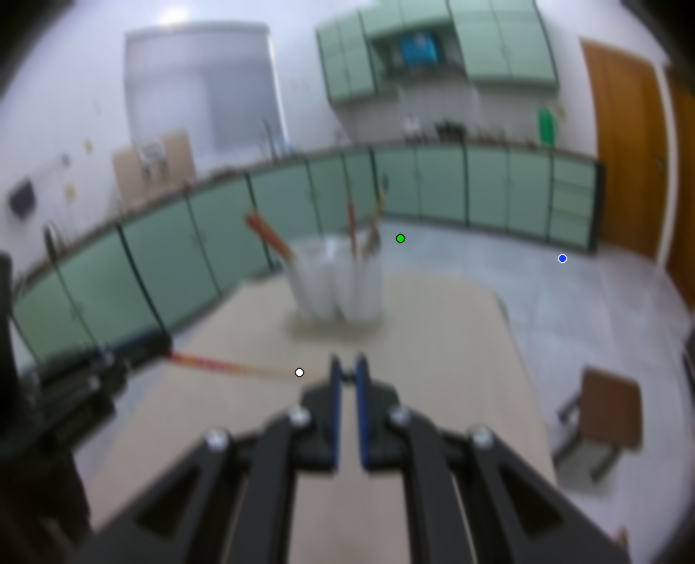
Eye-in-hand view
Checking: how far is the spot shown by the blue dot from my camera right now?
1.49 meters.
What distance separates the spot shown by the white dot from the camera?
0.35 meters.
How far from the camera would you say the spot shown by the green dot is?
2.12 meters.
